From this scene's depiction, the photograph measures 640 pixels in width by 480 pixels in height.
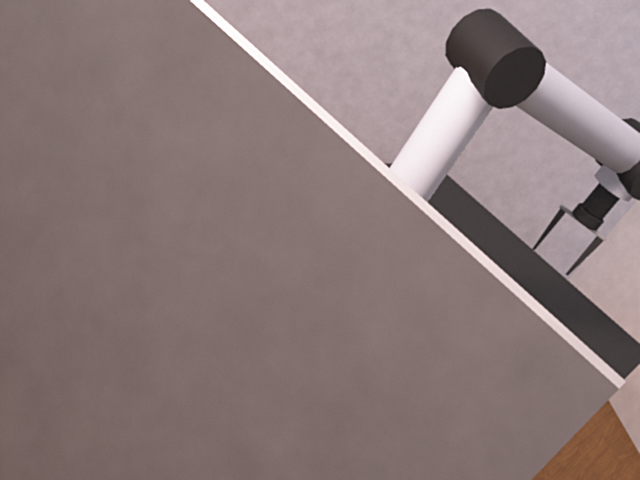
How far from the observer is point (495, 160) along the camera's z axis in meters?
4.472

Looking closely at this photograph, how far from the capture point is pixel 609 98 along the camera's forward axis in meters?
4.375

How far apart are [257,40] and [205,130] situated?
10.850ft

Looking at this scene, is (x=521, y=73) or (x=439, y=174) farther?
(x=439, y=174)

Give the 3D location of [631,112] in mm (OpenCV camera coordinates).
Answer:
(1480, -606, 4435)

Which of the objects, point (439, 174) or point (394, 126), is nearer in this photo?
point (439, 174)

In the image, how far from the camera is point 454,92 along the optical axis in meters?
1.439

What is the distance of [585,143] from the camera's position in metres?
1.618

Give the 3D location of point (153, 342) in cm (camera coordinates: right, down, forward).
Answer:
(-14.4, 8.9, 80.7)

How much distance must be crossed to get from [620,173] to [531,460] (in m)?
1.202

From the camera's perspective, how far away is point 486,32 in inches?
55.15

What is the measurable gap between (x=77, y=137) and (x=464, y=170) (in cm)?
376.9

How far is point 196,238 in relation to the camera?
30.39 inches

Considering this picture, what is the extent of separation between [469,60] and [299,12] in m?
2.631

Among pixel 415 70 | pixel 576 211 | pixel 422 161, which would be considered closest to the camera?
pixel 422 161

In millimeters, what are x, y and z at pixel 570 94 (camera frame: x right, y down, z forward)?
(408, -237, 1520)

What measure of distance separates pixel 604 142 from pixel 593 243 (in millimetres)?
267

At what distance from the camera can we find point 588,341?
6.809ft

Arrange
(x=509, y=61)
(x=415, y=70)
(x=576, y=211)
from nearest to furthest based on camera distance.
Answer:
1. (x=509, y=61)
2. (x=576, y=211)
3. (x=415, y=70)

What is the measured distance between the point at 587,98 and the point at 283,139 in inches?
38.72

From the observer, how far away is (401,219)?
2.215 feet

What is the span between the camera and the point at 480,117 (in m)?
1.453

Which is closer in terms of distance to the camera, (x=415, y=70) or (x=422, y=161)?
(x=422, y=161)
